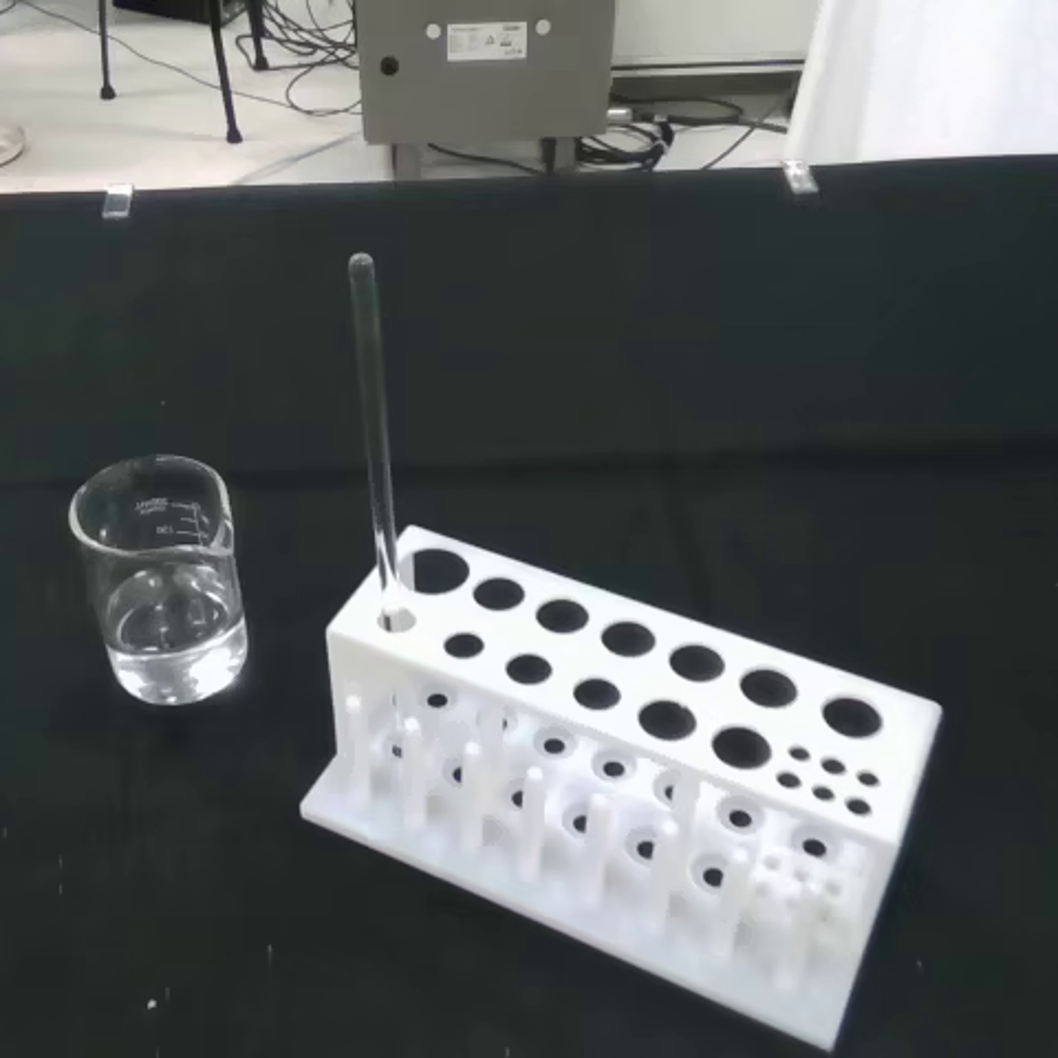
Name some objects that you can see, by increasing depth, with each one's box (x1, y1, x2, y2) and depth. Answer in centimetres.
glass stirring rod: [348, 253, 408, 630], 45.1 cm
white test tube rack: [302, 527, 941, 1049], 50.4 cm
glass beaker: [68, 454, 249, 705], 63.2 cm
metal clip: [101, 185, 134, 220], 99.0 cm
metal clip: [782, 161, 820, 196], 100.4 cm
gray metal box: [357, 0, 615, 143], 238.3 cm
black cable: [577, 121, 674, 172], 265.0 cm

